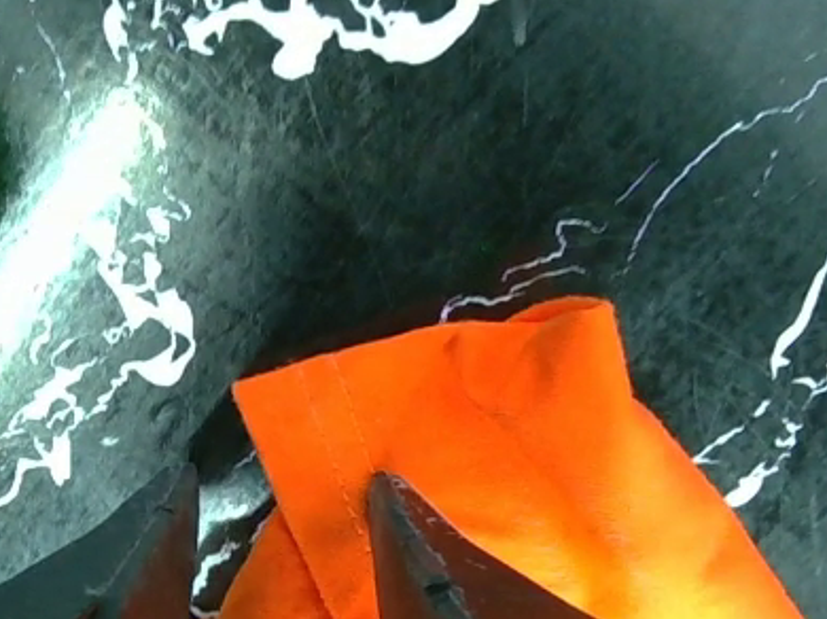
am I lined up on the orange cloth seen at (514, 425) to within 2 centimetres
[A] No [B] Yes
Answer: [A]
